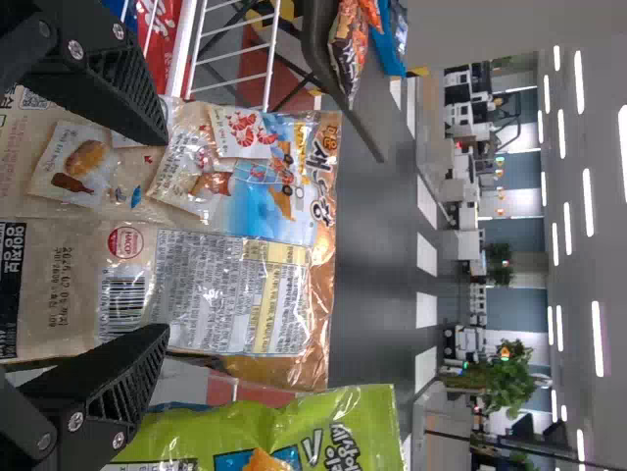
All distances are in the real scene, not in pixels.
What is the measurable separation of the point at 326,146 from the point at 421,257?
224.96 inches

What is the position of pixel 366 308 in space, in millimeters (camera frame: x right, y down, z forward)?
(477, 734, 3764)

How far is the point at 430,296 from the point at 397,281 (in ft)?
5.768

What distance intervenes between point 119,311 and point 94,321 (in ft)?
0.035

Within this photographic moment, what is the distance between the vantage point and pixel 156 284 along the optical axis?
18.2cm

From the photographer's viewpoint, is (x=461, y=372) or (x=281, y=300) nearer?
(x=281, y=300)

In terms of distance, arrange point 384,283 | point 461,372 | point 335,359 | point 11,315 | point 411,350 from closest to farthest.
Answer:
point 11,315 < point 335,359 < point 384,283 < point 411,350 < point 461,372

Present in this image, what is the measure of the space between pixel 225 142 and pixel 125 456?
16.4 centimetres

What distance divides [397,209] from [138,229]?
470.7cm

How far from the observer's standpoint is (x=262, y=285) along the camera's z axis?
0.197m

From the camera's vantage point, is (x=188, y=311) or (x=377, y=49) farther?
(x=377, y=49)

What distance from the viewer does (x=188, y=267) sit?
187 millimetres

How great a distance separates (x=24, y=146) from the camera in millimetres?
177

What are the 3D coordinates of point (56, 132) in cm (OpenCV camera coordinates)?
(-12.4, -4.8, 18.1)

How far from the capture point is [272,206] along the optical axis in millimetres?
205

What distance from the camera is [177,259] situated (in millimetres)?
186

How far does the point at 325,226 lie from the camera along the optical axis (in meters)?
0.227

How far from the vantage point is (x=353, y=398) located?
0.216 meters

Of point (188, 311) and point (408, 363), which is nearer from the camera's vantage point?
point (188, 311)

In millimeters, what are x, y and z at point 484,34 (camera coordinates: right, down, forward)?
(811, -968, 1863)

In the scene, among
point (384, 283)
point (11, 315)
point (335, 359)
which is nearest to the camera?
point (11, 315)

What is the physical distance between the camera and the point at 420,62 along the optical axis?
2072mm

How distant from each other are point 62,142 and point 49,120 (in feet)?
0.047
